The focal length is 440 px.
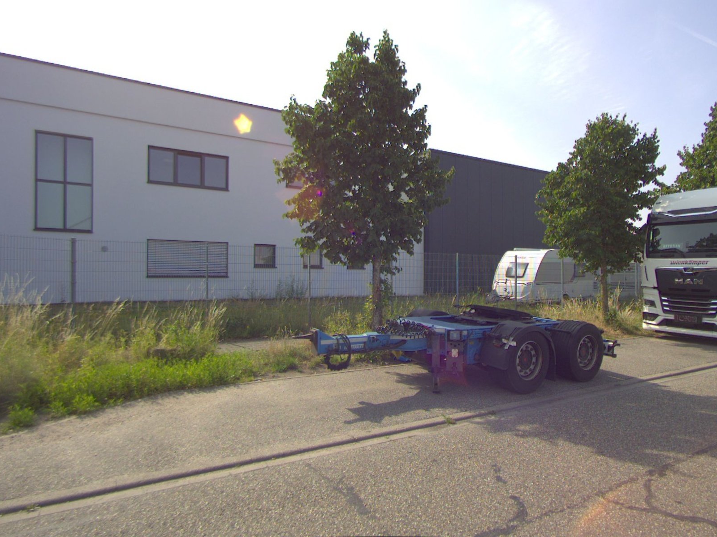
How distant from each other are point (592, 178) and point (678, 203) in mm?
2552

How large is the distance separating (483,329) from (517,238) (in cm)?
2513

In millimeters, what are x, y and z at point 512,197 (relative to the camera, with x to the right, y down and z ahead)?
(10417, -4604, 29072)

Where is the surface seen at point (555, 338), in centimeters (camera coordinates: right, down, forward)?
(299, 102, 647)

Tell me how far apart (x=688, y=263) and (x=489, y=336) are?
7385 millimetres

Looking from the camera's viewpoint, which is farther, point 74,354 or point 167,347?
point 167,347

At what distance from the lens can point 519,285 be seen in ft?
59.4

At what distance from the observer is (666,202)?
10.7 m

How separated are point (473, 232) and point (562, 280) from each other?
29.6 feet

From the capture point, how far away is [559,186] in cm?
1248

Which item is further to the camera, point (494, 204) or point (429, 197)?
point (494, 204)

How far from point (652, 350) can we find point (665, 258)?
2.82m

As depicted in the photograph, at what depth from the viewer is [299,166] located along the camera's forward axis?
8.06m

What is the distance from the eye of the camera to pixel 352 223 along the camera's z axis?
313 inches

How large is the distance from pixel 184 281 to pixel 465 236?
16169 millimetres

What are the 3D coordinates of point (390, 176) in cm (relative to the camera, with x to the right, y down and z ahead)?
(58, -159, 795)

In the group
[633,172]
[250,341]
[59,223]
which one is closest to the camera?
[250,341]

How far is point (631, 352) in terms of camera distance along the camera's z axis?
28.2ft

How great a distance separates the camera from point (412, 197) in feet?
28.4

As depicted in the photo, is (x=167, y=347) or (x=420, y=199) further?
(x=420, y=199)

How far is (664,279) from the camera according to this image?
10286mm

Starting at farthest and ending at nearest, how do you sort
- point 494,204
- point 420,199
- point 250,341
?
point 494,204 → point 250,341 → point 420,199

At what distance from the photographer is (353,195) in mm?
8327
